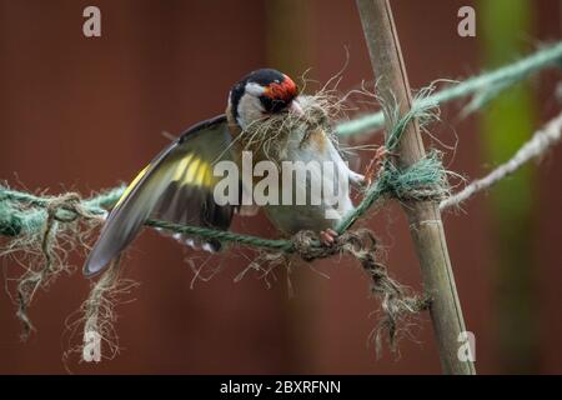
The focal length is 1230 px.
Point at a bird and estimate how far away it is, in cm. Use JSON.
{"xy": [196, 176], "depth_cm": 46.4}
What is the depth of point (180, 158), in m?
0.45
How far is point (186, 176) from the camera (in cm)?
46.1
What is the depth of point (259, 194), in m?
0.43
